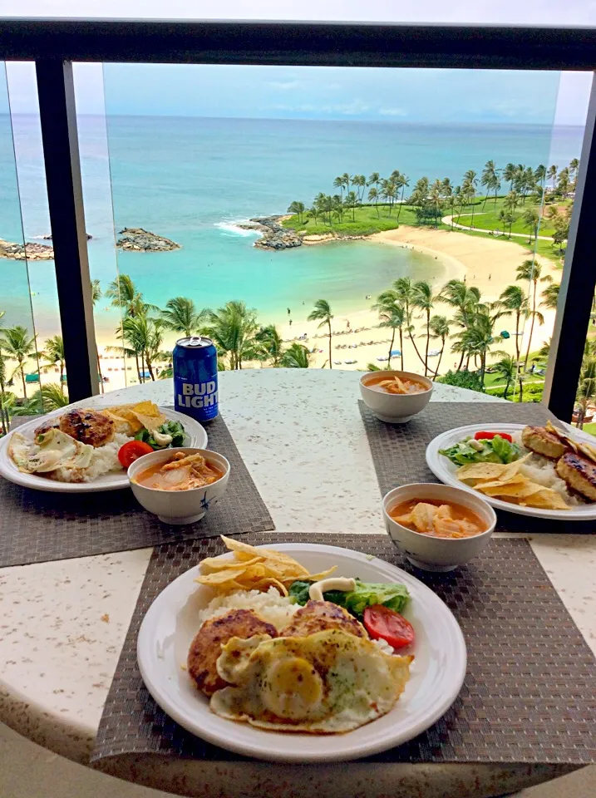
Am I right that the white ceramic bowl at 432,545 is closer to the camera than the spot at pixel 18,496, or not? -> yep
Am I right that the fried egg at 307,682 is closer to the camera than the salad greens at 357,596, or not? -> yep
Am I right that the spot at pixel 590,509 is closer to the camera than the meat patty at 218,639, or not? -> nope
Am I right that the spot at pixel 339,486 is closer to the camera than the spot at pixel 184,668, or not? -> nope
